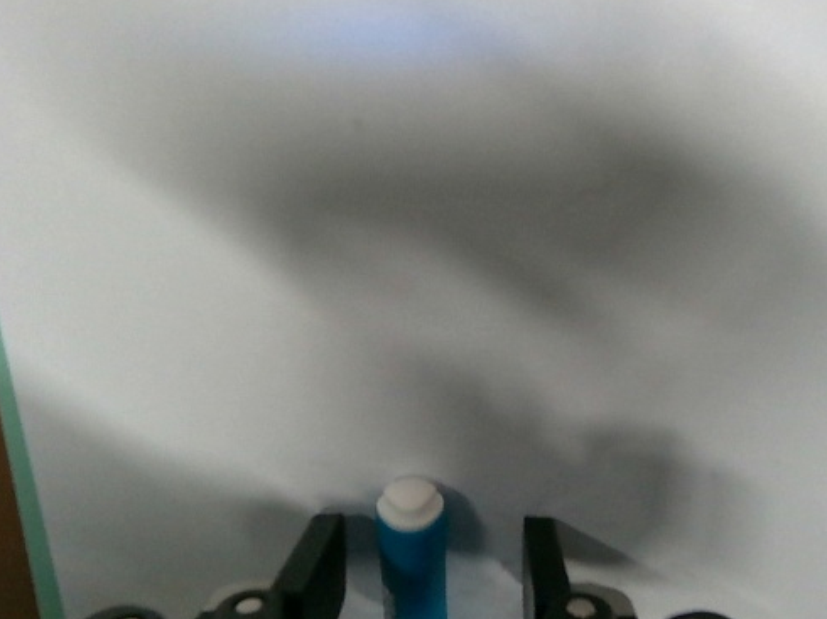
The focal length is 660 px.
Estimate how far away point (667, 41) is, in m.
0.120
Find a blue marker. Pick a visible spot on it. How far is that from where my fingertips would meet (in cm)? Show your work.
Where the fingertips would meet: at (437, 555), depth ≈ 16.4 cm
Blue marker: at (410, 510), depth ≈ 14.7 cm
Forward = object depth - fingertip depth = 14.7 - 16.4 = -1.7 cm
Right of the fingertips ≈ -0.5 cm
Down from the fingertips ≈ -1.6 cm
Straight-line distance = sqrt(forward^2 + right^2 + down^2) = sqrt((-1.7)^2 + (-0.5)^2 + (-1.6)^2) = 2.4 cm
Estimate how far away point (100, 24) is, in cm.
12.7
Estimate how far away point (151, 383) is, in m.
0.153
